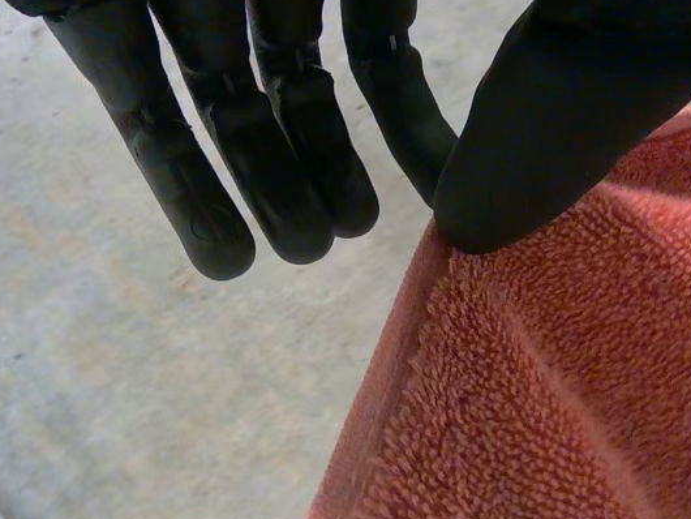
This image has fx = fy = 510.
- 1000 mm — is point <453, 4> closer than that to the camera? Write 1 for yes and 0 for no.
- 1
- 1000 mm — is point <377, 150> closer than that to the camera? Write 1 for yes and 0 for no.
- 1
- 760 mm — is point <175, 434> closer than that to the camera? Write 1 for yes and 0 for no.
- 1
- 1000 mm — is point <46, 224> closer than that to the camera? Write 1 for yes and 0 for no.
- 1
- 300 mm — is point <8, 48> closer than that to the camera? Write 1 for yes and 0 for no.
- 0
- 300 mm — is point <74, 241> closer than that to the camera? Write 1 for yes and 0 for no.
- 0
